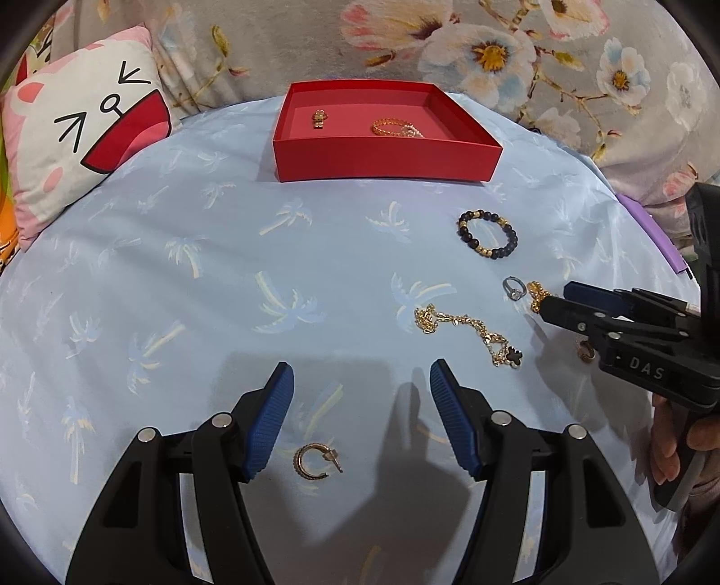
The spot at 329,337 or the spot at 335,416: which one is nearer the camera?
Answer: The spot at 335,416.
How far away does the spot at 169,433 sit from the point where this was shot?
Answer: 0.102 meters.
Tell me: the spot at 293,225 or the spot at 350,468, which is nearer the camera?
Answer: The spot at 350,468.
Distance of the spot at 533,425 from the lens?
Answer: 0.120 meters.
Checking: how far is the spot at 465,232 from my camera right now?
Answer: 0.216 meters.
